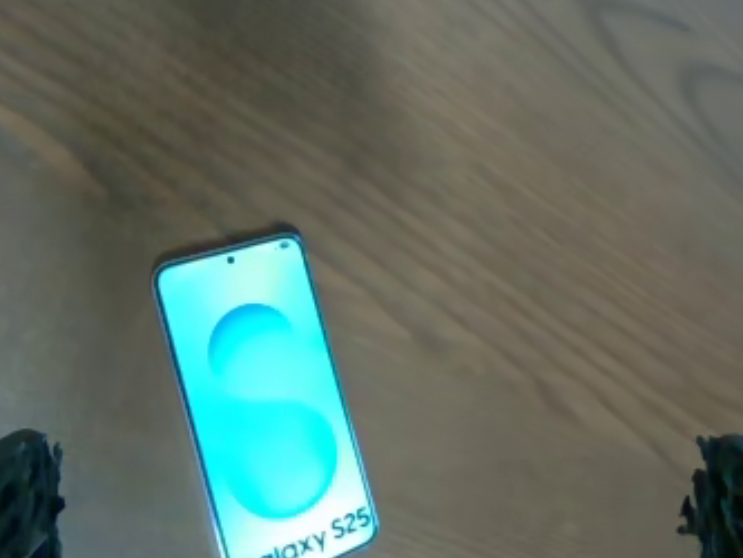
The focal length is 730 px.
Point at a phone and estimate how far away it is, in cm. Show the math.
Location: (266, 409)
Endpoints: (193, 431), (340, 392)
Size in the image = √((340 − 193)² + (431 − 392)²) = 152 px
Real size ≈ 6.7 cm
Distance from the camera = focal length × real size / size in the image = 730 × 6.7 / 152 = 32.2 cm
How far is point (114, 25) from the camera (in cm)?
32.0
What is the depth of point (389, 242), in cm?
36.6
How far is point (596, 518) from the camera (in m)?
0.399
